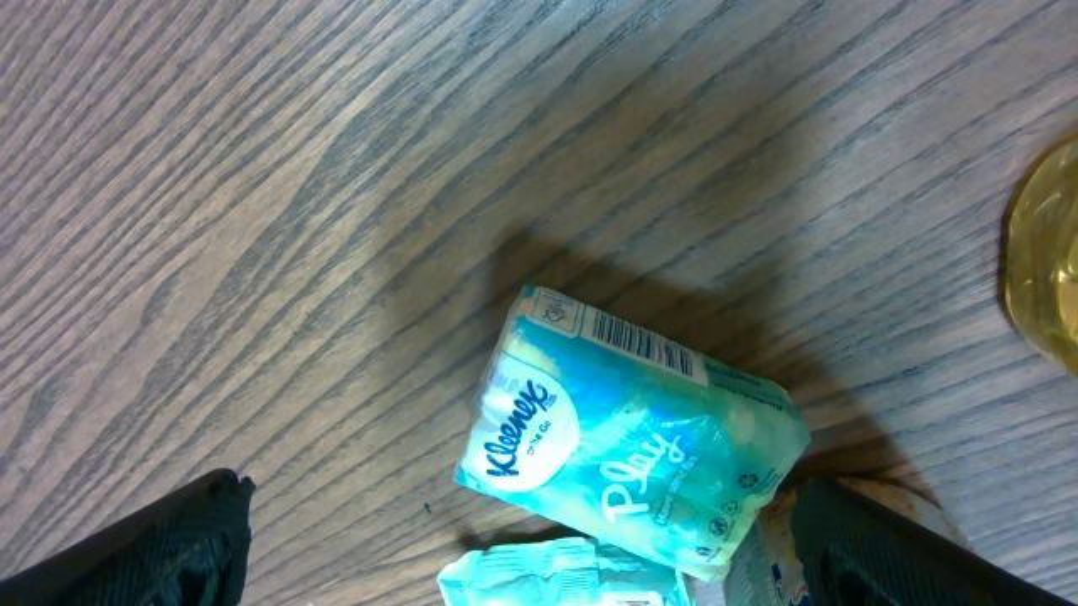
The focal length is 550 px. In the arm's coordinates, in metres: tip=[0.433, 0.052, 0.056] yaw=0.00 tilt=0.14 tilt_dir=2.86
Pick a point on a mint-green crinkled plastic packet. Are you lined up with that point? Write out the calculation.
Mint-green crinkled plastic packet: at (634, 440)
Going straight down, the gripper lands at: (554, 395)
Offset right in the image ≈ 0.019 m
Offset up in the image ≈ -0.010 m
Image right, in the arm's axes = (cos(yaw), sin(yaw)) = (cos(0.00), sin(0.00)) = (1.000, 0.000)
Image up, in the arm's axes = (-sin(yaw), cos(yaw)) = (0.000, 1.000)
Move = offset right · image right + offset up · image up = 0.019 · (1.000, 0.000) + (-0.010) · (0.000, 1.000) = (0.019, -0.010) m
Target = tip + move = (0.433, 0.052) + (0.019, -0.010) = (0.452, 0.042) m
Length of the move = √(0.019² + (-0.010)²) = 0.021 m
Lined up (within 0.02 m)? 0.021 ≥ 0.02, so no
